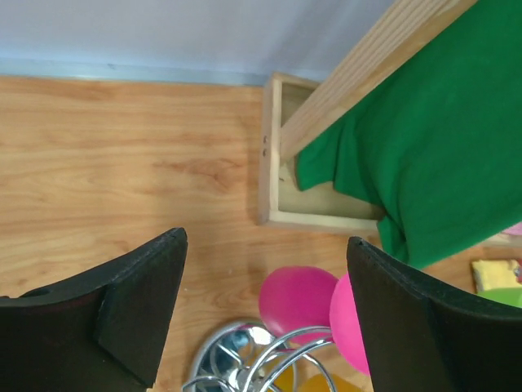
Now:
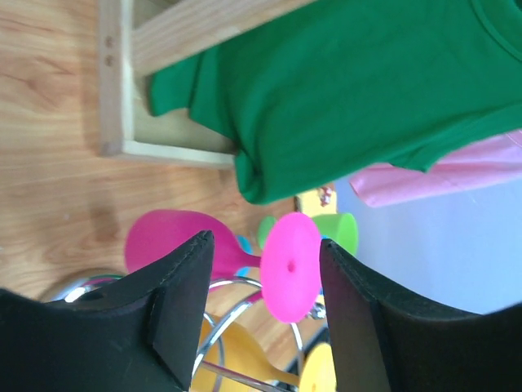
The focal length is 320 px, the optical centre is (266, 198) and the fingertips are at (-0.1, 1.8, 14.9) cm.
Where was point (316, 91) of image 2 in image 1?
[444, 146]
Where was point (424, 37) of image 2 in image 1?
out of view
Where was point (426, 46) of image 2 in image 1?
out of view
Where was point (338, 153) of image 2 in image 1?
[481, 210]
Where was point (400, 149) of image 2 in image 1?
out of view
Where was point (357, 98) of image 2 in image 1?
[490, 146]
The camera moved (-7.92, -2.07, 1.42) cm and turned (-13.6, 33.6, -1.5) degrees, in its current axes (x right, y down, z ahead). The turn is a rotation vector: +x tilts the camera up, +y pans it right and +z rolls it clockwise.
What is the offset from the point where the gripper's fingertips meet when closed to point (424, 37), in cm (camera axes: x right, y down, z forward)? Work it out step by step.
Same point in image 1: out of view, so can't triangulate
Depth ≈ 29.0 cm
Right of the camera ≈ 14.6 cm
Down from the camera ≈ -14.8 cm
From the fingertips = (right, down, depth) − fingertips = (14.6, -14.8, 29.0) − (-0.1, 1.8, 14.9) = (14.7, -16.6, 14.1) cm
Between the fingers? no
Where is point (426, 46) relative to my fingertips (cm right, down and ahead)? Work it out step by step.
Same point in image 1: out of view, so can't triangulate
Depth ≈ 29.3 cm
Right of the camera ≈ 14.9 cm
Down from the camera ≈ -14.2 cm
From the fingertips = (right, down, depth) − fingertips = (14.9, -14.2, 29.3) − (-0.1, 1.8, 14.9) = (15.0, -16.0, 14.4) cm
Between the fingers? no
